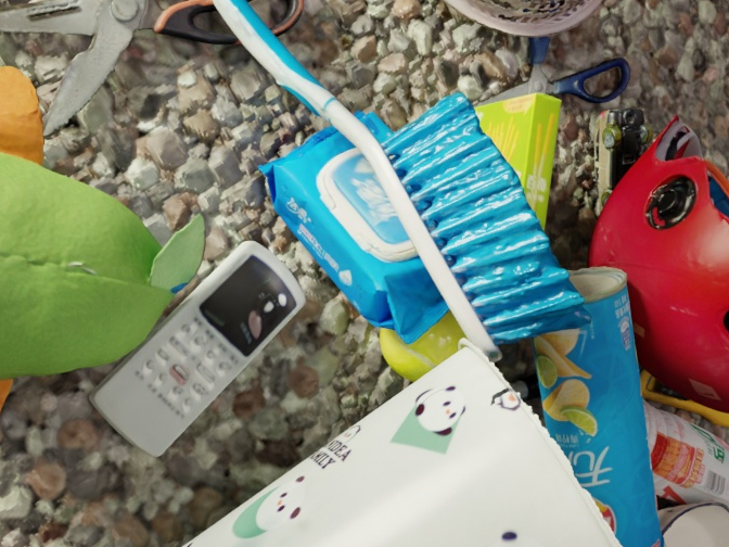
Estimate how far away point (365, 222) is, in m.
0.63
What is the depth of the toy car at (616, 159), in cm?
80.3
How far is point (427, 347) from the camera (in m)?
0.66
